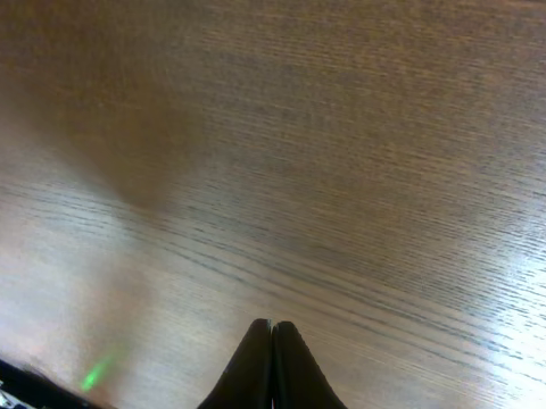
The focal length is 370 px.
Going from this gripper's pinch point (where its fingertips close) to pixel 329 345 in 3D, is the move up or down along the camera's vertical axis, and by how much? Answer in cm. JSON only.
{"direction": "down", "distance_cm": 5.5}

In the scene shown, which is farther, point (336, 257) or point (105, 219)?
point (105, 219)

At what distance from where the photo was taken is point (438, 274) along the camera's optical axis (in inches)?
6.96

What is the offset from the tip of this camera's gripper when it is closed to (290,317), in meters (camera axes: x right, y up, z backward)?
(0.012, -0.037, -0.138)

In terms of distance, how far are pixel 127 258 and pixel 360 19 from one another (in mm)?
221

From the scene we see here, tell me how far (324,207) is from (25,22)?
0.19 metres

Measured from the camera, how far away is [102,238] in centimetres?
26.9

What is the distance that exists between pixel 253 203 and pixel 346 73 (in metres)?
0.08

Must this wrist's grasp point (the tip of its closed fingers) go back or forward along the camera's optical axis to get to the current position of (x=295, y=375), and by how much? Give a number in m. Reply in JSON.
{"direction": "back", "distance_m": 0.031}

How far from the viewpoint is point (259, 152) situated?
0.18m

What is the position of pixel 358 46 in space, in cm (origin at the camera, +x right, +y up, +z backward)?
(3.3, 6.0, -14.0)

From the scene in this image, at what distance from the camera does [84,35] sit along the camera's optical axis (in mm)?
185

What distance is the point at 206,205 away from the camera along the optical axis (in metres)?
0.21

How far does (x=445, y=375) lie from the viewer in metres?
0.21

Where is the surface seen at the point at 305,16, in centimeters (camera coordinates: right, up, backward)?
(1.2, 7.3, -14.2)

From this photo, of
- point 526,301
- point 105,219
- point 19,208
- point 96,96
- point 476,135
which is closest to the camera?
point 476,135

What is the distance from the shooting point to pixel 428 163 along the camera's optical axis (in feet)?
0.50

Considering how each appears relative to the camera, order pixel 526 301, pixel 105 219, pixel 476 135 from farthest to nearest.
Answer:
pixel 105 219
pixel 526 301
pixel 476 135

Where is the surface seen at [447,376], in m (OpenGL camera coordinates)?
(0.099, -0.097, -0.207)

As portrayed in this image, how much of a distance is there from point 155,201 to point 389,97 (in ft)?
0.49

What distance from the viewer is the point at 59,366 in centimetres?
43.9

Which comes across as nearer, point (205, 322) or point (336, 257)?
point (336, 257)

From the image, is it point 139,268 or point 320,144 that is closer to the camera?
point 320,144

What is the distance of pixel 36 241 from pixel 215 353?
178mm

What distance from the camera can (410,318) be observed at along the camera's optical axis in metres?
0.20

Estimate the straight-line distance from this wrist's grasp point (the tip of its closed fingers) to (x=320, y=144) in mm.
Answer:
97

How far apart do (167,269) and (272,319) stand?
8.0 cm
